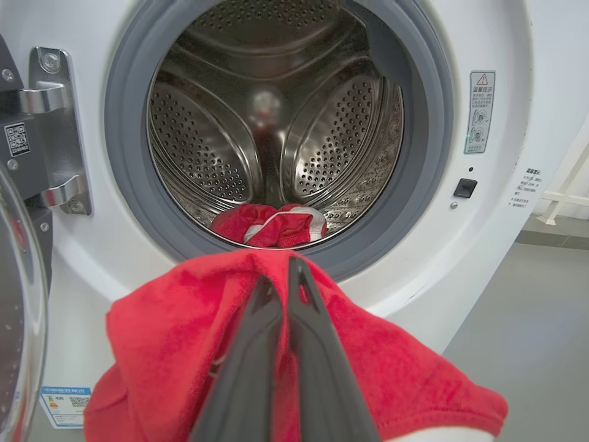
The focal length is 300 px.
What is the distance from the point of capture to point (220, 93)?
0.50 m

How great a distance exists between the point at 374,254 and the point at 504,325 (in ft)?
2.30

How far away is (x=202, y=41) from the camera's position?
447 mm

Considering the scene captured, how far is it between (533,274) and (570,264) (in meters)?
0.25

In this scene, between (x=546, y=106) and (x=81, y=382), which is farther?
(x=81, y=382)

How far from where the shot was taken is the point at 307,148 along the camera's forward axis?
58.2 cm

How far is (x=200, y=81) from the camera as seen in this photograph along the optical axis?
1.604ft

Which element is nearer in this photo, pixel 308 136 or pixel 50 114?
pixel 50 114

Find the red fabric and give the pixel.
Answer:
(177, 338)

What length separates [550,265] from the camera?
1.11 m

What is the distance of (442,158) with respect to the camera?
29.5 cm

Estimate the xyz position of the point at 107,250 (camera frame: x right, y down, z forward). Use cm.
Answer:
(-18.3, 2.8, 29.1)

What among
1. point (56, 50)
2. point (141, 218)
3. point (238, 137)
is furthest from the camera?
point (238, 137)

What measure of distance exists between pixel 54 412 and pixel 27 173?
0.36m

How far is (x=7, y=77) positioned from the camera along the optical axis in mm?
166

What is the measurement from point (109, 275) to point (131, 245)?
0.04 meters

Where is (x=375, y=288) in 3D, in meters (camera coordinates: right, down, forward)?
(0.098, 0.083, 0.373)

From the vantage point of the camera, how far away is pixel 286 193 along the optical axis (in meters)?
0.61
